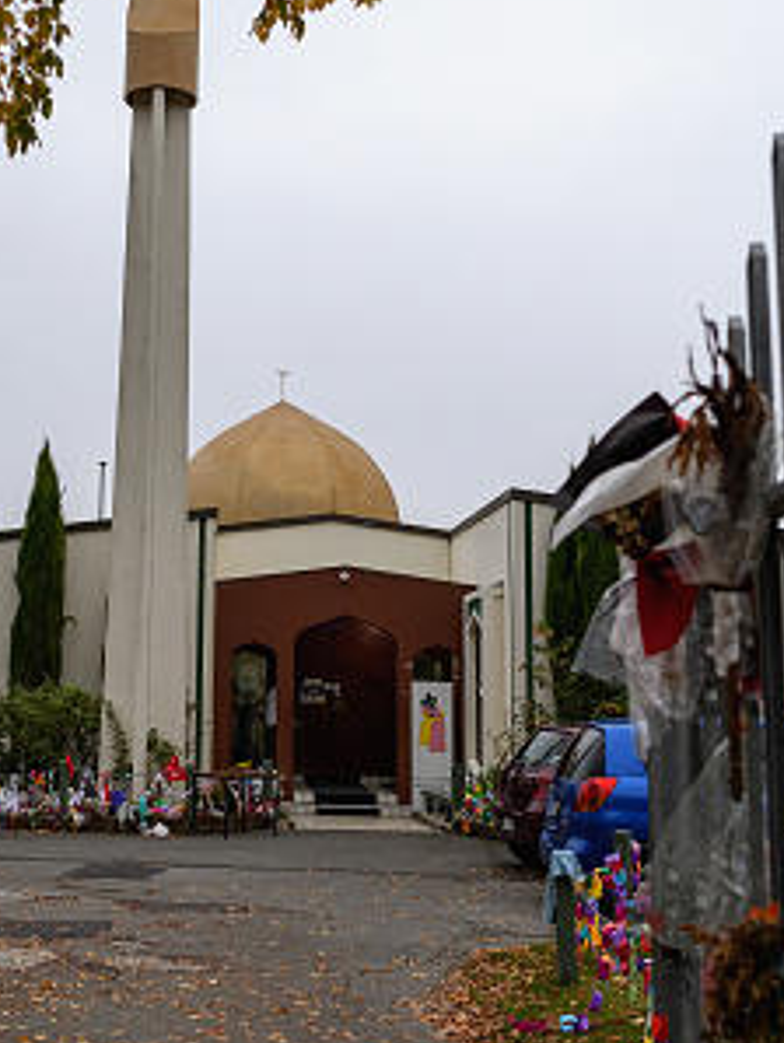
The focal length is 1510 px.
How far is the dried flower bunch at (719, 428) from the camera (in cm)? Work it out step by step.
Edges: (704, 316), (741, 514)
Real size ≈ 38.6 cm
Size in pixels = √((741 - 704)² + (514 - 316)²) = 201 px
Distance = focal length × real size / size in pixels = 1510 × 38.6 / 201 = 290.0 cm
